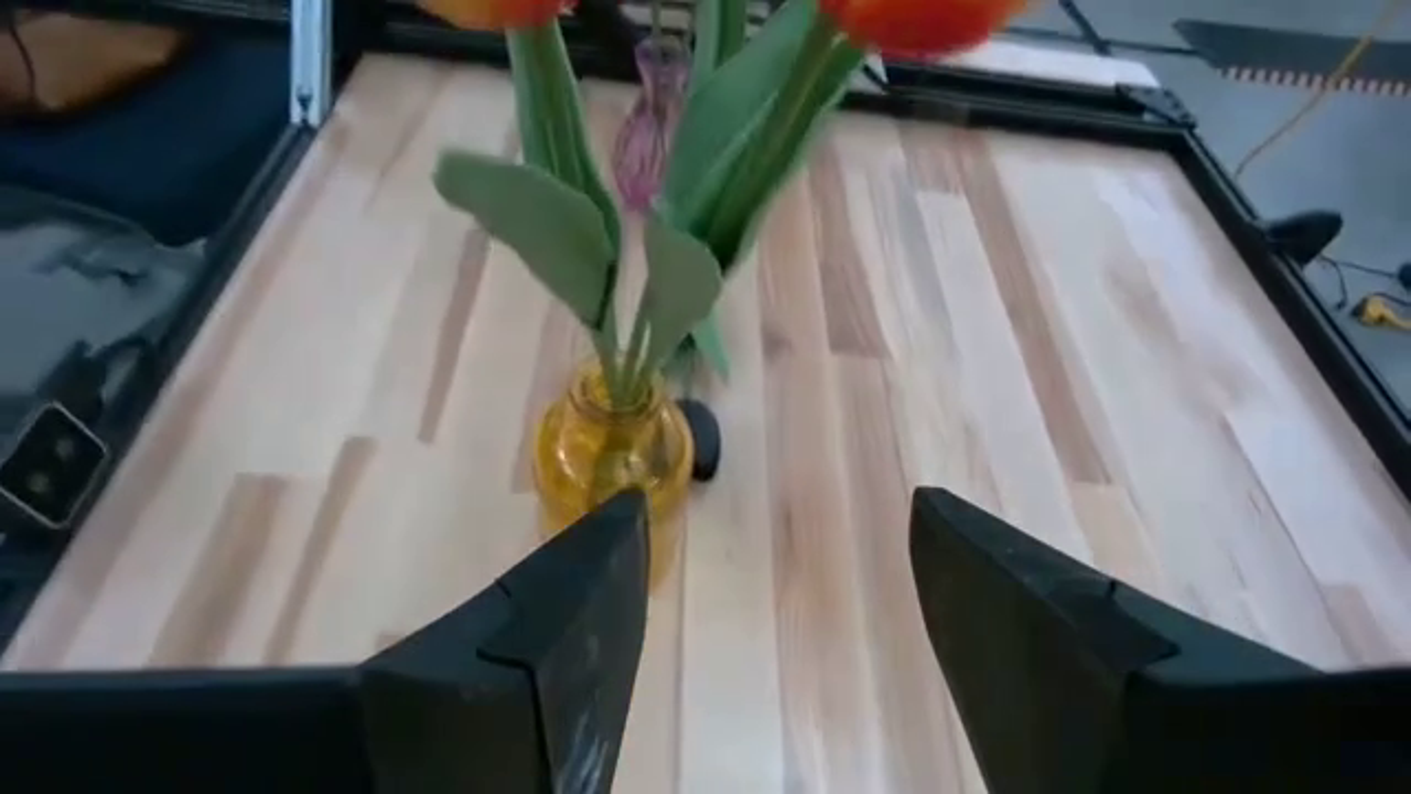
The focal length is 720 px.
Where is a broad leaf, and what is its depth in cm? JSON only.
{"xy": [532, 210], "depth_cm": 11.4}
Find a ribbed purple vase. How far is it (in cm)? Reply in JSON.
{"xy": [664, 65], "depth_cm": 42.9}
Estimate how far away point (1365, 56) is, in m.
3.165
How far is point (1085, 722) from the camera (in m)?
0.064
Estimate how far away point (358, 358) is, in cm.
39.9
